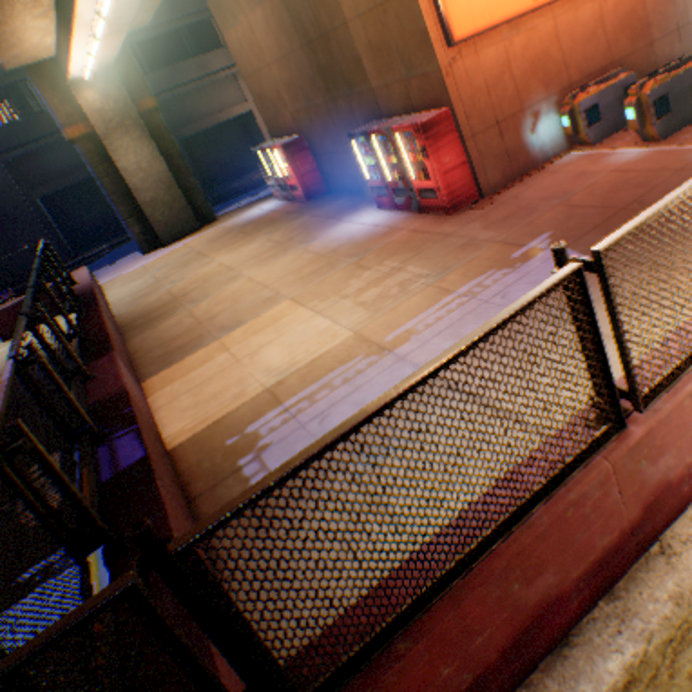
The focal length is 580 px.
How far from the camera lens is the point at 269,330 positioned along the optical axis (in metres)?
10.6

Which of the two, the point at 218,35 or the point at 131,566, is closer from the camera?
the point at 131,566

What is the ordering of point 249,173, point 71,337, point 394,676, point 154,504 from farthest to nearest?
point 249,173 > point 71,337 > point 154,504 > point 394,676

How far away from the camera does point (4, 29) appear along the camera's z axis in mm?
13429

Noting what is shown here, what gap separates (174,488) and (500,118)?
9.64m

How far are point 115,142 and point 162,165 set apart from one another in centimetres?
165

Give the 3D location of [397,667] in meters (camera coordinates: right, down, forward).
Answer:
(0.29, 1.60, 3.06)

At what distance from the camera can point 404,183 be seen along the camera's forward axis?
12.9 meters

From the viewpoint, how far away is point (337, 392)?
7.60m

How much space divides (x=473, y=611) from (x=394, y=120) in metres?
11.9

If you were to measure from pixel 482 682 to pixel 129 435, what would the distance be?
4.64 metres

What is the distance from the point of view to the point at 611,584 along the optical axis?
146 inches

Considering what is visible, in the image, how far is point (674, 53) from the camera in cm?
1329

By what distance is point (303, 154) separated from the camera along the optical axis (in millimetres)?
19052

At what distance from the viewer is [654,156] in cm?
999

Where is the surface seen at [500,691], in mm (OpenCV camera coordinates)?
(923, 1982, 3455)

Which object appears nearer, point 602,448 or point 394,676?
point 394,676

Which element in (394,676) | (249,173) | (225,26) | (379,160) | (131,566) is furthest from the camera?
(249,173)

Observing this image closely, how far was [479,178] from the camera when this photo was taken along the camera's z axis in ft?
38.8

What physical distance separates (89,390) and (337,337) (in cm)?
346

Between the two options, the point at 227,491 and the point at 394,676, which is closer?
the point at 394,676

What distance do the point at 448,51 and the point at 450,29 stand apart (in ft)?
1.36

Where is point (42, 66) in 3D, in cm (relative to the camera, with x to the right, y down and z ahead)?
(-983, -933, 1993)
